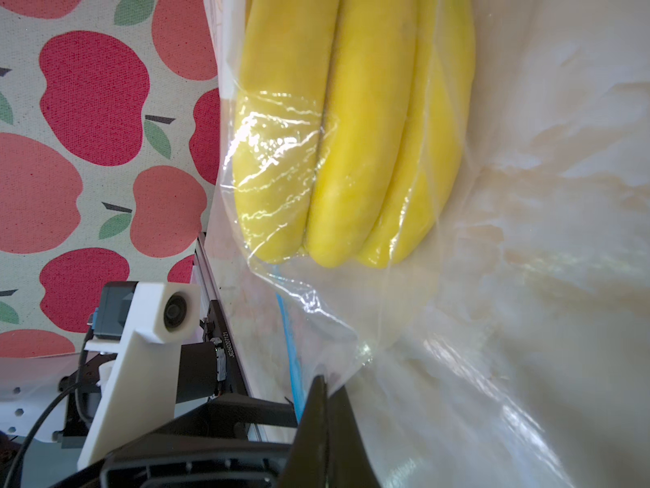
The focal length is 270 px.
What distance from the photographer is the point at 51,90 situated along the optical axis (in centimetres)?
40.3

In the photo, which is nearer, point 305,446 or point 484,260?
point 305,446

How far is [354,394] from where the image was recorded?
167mm

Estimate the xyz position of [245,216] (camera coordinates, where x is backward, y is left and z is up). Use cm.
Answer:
(-10.5, 3.1, 1.0)

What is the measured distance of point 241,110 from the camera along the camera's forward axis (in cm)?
9.2

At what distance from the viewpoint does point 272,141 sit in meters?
0.09

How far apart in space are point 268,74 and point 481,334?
0.397 ft

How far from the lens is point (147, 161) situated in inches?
19.68

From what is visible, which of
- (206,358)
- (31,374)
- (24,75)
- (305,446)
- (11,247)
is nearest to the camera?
(305,446)

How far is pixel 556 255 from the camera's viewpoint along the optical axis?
0.10 meters

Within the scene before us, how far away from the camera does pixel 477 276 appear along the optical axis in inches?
4.51

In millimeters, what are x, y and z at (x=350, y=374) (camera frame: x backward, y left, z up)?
(-164, -15, -72)

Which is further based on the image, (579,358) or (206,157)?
(206,157)

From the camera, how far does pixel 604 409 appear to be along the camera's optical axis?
0.08 m

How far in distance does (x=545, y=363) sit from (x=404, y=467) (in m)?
0.08

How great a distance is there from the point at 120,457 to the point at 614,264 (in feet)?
0.57

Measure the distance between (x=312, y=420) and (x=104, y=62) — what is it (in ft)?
1.89

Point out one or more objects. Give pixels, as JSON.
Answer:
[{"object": "zip", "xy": [291, 358]}]
